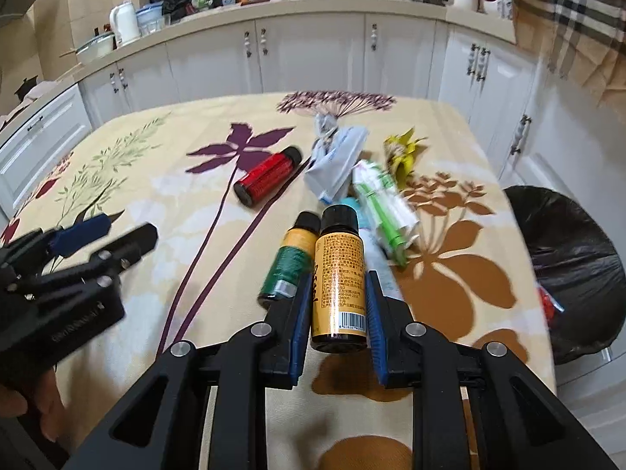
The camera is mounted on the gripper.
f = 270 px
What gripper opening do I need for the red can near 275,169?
2.3 centimeters
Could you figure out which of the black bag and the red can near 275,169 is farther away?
the black bag
